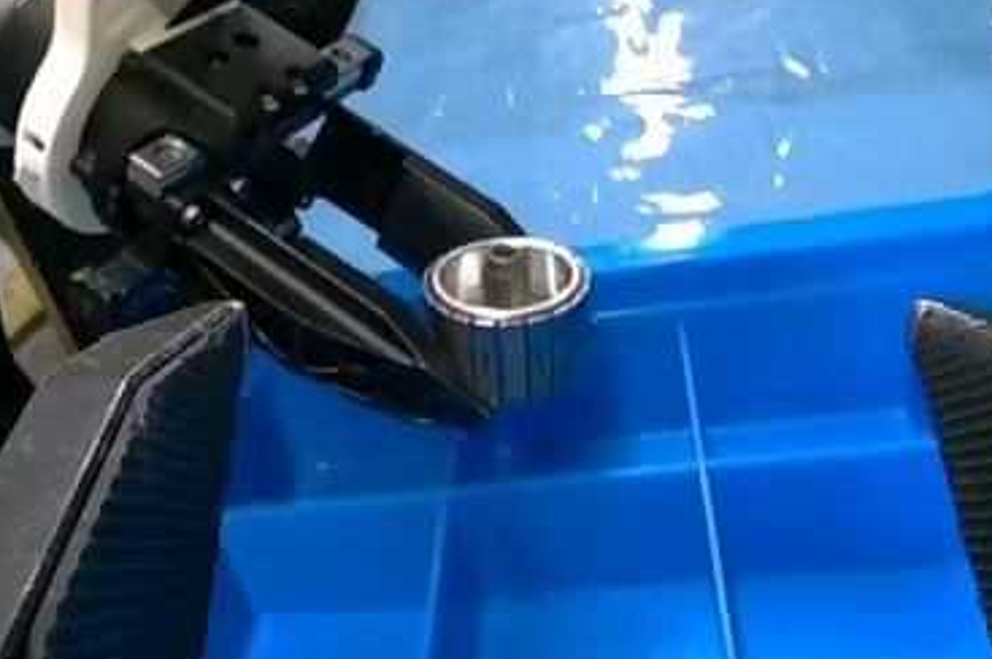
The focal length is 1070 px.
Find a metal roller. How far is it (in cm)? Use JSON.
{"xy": [525, 279], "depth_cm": 22.9}
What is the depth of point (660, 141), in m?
0.43
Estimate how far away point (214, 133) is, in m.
0.22
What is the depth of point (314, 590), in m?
0.23
